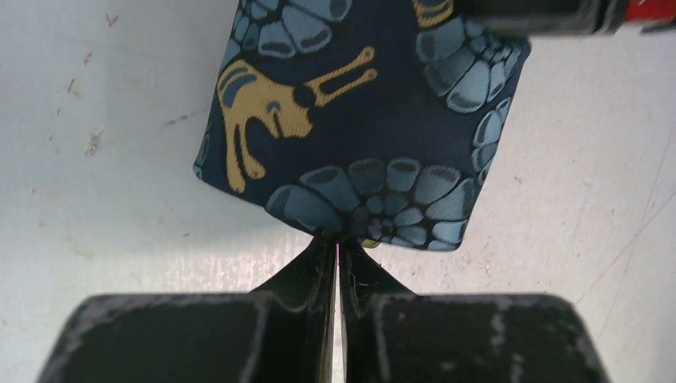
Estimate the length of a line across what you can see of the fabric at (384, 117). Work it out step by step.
True size: about 8.5 cm
Opposite edges: (220, 72), (497, 149)
Apparent size = sqrt((497 - 220)^2 + (149 - 72)^2) = 288 px
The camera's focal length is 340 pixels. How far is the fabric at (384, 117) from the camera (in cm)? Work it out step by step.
Depth = focal length * true size / apparent size = 340 * 8.5 / 288 = 10.0 cm
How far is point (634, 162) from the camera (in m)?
0.219
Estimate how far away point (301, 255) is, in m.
0.106
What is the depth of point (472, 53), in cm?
9.2
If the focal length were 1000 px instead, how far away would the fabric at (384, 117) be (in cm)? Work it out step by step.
Depth = focal length * true size / apparent size = 1000 * 8.5 / 288 = 29.5 cm
